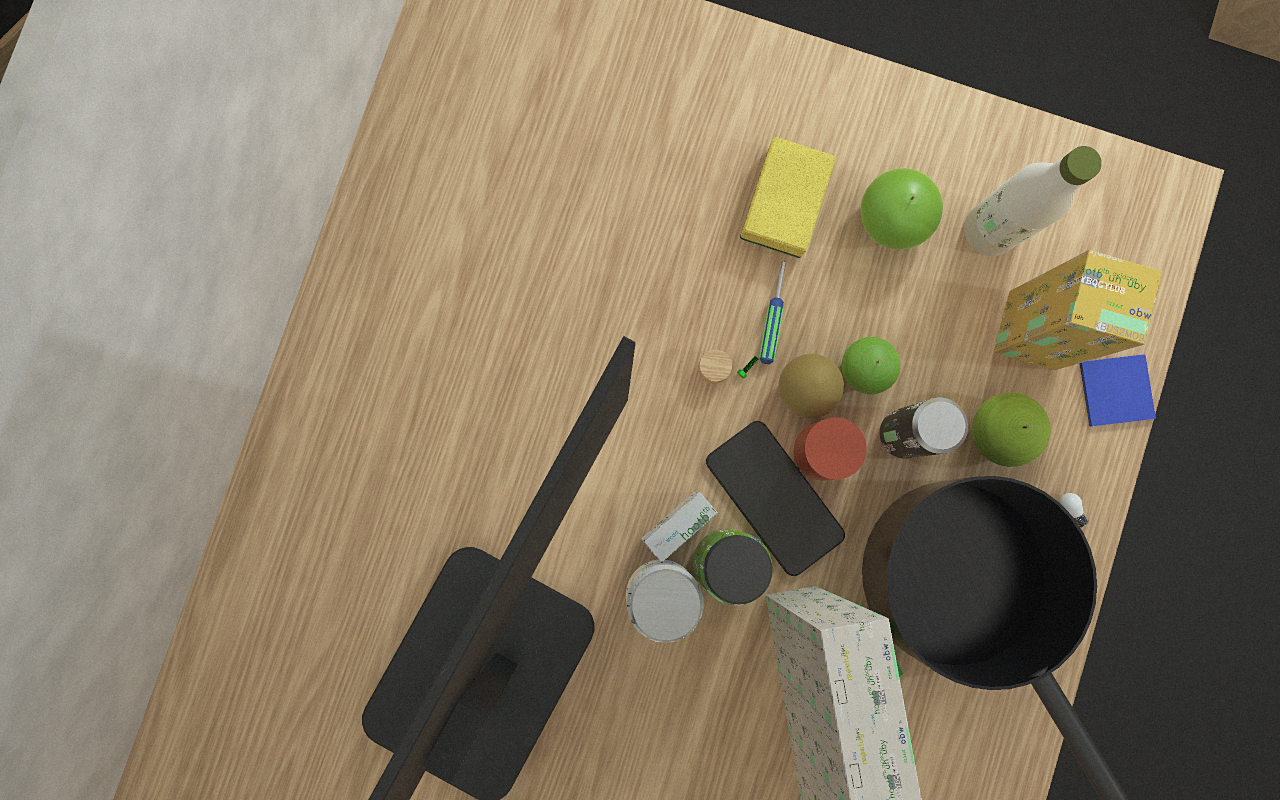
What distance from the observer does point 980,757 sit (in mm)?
1111

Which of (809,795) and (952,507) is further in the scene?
(952,507)

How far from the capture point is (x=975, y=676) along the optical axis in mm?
1054

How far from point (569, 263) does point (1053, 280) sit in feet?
1.598

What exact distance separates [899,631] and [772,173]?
480 mm

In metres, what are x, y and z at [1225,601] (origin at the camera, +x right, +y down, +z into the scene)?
(1.077, 0.371, 1.978)

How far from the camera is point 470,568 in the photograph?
1107 millimetres

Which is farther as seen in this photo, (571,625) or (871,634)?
(571,625)

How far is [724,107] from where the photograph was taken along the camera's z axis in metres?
1.167

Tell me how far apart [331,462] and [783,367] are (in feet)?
1.593

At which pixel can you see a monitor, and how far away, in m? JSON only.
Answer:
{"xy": [522, 647], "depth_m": 1.101}

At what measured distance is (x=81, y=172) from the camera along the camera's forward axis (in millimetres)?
683

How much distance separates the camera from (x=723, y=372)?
1.118m

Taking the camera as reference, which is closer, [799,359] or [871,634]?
[871,634]

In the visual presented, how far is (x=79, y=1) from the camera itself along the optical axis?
0.626 meters

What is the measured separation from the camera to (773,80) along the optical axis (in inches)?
46.11

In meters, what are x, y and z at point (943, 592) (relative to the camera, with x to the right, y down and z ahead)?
(0.317, 0.201, 1.122)

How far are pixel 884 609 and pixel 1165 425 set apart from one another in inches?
48.37
